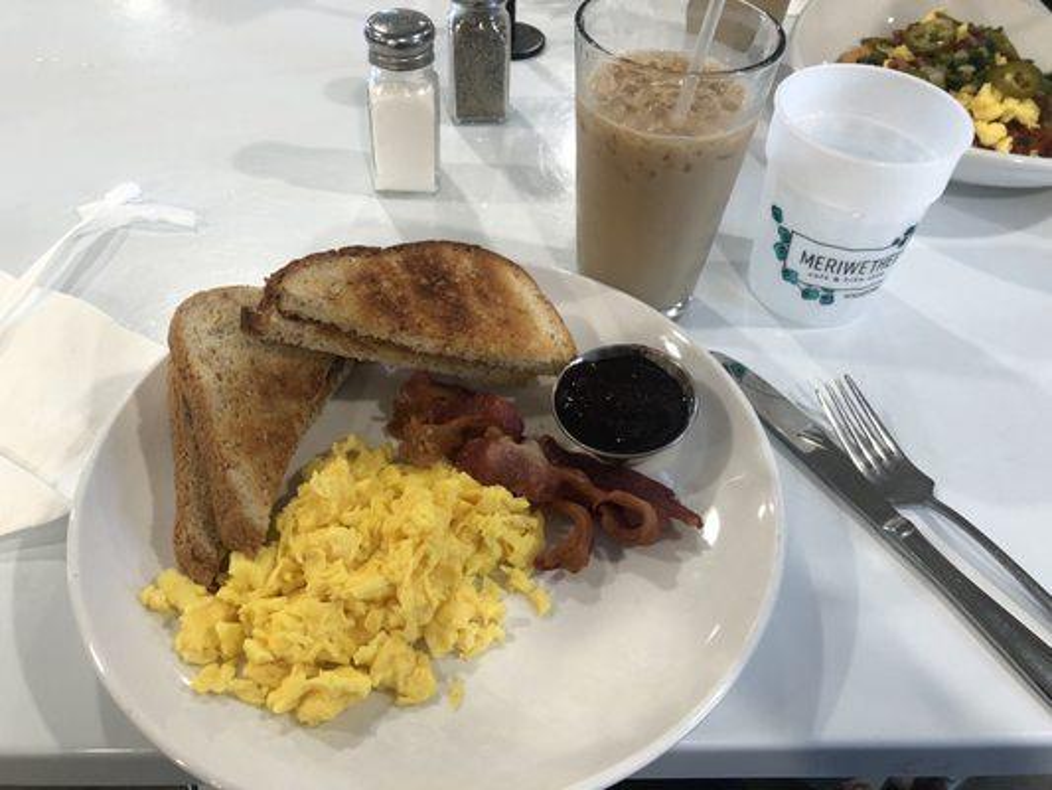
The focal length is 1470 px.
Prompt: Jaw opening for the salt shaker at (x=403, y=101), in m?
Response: 0.035

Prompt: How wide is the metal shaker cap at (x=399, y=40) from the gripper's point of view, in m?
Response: 0.034

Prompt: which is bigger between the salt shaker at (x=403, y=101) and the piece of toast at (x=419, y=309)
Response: piece of toast

